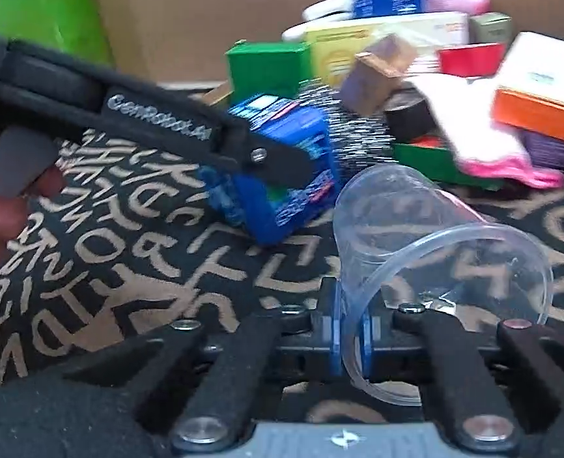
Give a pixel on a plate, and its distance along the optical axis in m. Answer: I can't find the plate in this picture.
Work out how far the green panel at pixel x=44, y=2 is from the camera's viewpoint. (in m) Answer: That's 0.450 meters.
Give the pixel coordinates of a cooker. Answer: I can't answer that: there isn't a cooker in the photo.
